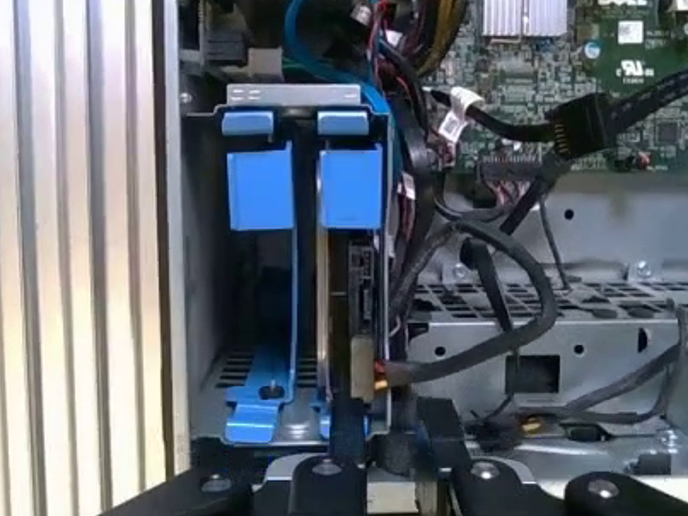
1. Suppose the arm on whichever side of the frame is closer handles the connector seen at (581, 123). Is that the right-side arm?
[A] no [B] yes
[B]
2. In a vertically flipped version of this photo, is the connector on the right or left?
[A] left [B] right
[B]
